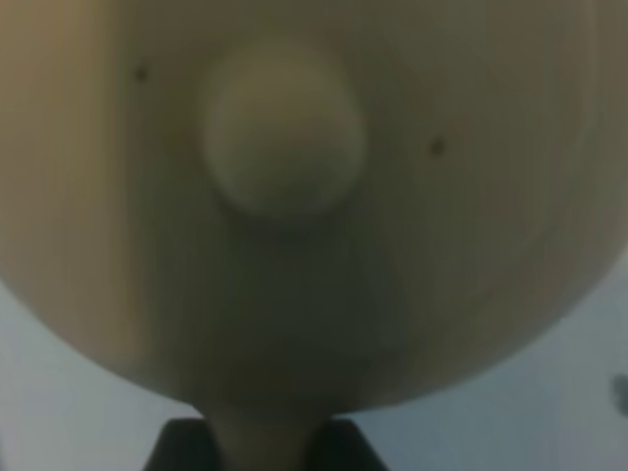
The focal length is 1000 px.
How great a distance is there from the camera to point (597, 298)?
0.622 ft

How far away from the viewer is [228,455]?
4.16 inches

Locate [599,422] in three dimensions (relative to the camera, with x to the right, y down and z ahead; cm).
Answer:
(5.3, 3.5, 19.7)

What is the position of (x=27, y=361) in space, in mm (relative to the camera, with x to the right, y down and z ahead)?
(-83, 36, 287)

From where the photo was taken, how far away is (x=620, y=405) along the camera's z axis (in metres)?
0.194

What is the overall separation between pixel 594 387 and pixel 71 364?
14.4 cm

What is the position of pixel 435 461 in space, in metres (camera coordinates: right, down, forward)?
(0.025, 0.048, 0.218)

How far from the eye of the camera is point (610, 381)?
0.635 feet

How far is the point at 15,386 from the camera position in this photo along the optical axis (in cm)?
29.2

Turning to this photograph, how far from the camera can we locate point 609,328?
0.190m

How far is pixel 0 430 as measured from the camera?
300mm

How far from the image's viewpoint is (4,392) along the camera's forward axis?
0.295m

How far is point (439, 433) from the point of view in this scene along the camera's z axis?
0.216 metres
